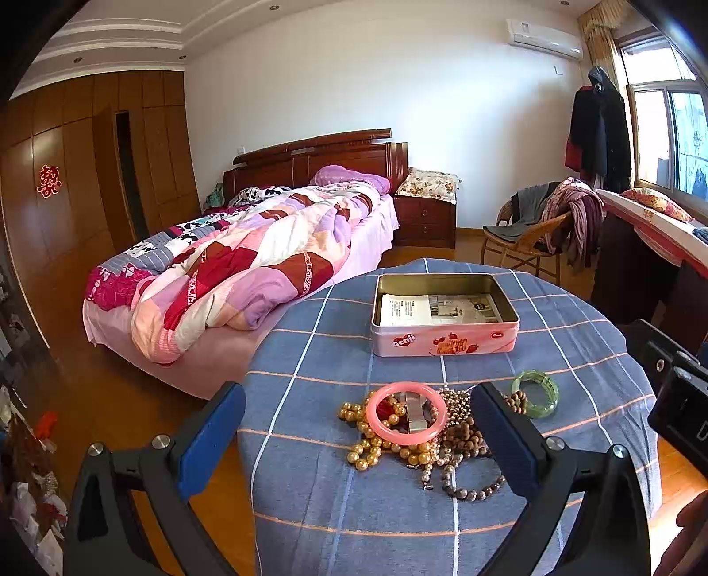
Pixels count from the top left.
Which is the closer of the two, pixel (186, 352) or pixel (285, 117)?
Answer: pixel (186, 352)
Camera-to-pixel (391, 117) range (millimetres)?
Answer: 2091
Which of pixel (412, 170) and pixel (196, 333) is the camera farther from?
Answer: pixel (412, 170)
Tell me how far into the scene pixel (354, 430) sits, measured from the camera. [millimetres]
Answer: 255
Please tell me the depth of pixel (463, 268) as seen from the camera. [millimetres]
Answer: 531
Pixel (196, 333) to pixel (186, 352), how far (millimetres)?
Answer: 107
